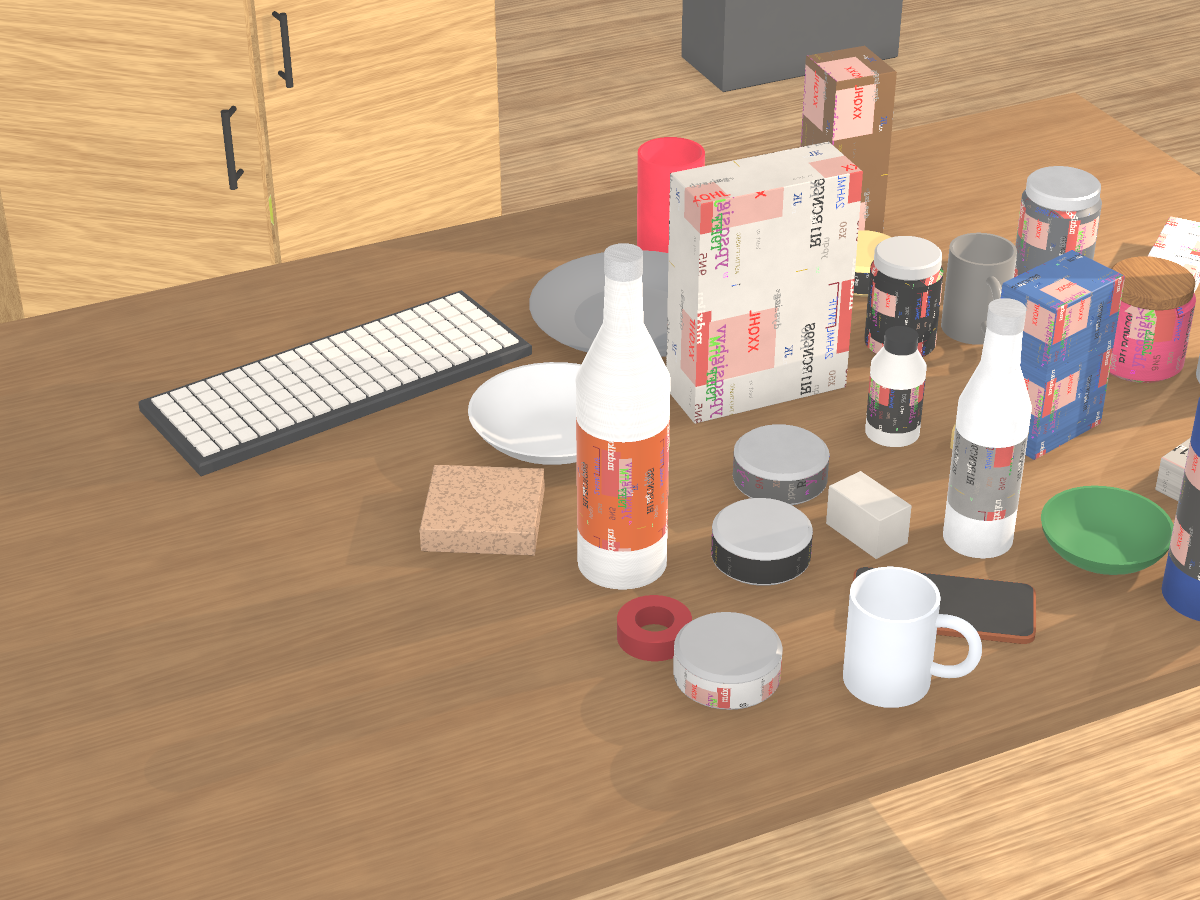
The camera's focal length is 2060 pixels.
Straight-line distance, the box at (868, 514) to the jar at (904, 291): 0.31 m.
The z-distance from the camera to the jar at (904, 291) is 1.96 m.
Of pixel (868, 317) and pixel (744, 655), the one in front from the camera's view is pixel (744, 655).
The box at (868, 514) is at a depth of 1.74 m.
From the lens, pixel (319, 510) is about 1.82 m away.
